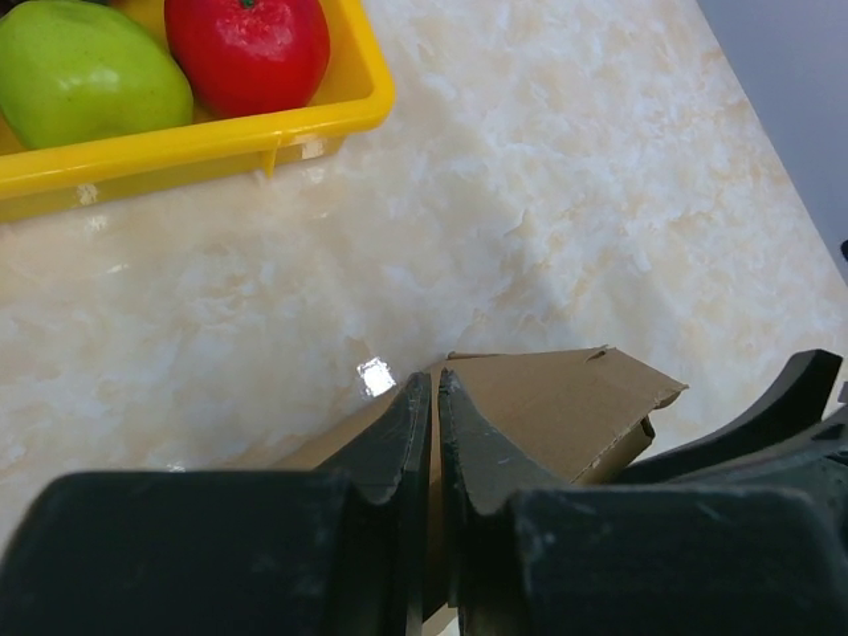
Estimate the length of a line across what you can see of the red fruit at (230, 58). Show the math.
Physical span ≈ 6.9 cm
Opposite edges: (176, 58), (327, 58)
Apparent span = 327 − 176 = 151 px
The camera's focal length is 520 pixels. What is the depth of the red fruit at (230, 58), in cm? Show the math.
Distance from the camera = focal length × physical span / apparent span = 520 × 6.9 / 151 = 23.8 cm
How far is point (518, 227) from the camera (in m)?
0.340
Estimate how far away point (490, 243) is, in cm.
32.9
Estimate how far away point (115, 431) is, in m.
0.235
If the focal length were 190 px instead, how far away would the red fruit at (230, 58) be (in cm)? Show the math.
Distance from the camera = focal length × physical span / apparent span = 190 × 6.9 / 151 = 8.7 cm
